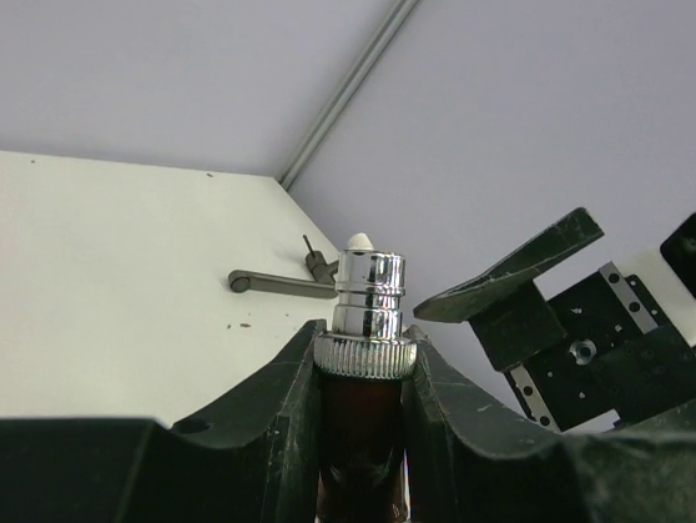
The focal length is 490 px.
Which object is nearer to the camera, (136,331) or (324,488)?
(324,488)

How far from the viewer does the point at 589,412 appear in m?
0.276

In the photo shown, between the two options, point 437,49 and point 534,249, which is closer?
point 534,249

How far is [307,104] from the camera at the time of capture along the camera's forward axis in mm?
909

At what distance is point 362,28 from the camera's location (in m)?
0.854

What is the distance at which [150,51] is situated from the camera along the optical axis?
0.619m

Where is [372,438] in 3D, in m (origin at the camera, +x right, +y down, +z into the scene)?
(0.005, 0.039, 0.106)

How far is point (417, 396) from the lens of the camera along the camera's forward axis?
9.5 centimetres

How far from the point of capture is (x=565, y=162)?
2.448 feet

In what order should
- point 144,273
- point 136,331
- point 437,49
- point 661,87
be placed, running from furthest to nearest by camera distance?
1. point 437,49
2. point 661,87
3. point 144,273
4. point 136,331

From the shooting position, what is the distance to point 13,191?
535 millimetres

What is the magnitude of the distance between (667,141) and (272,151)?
0.657 m

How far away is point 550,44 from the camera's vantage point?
748mm

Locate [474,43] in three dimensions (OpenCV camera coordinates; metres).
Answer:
(0.211, -0.363, 0.811)

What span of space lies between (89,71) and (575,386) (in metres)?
0.615

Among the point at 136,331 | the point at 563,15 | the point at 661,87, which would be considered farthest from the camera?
the point at 563,15

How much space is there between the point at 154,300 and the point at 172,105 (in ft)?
1.030

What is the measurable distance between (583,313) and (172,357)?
39.0 centimetres

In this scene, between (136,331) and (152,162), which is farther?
(152,162)

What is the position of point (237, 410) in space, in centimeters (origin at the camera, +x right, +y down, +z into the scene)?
(-1.9, 2.5, 8.2)

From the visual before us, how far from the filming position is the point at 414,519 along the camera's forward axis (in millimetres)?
97

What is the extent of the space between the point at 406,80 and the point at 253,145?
29.9 cm

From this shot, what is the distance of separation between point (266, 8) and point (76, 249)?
416 millimetres
